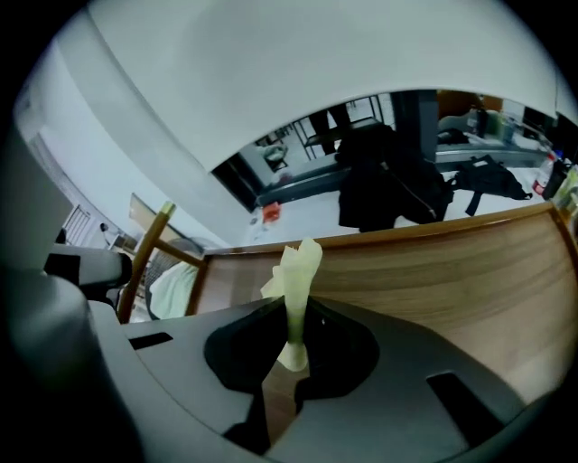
Along the camera's viewing axis, the point at (228,193) is 67.5 cm out.
From where the picture was taken, the point at (278,307) is about 9.2 cm away.
The point at (239,174) sits 73.8 cm from the camera.
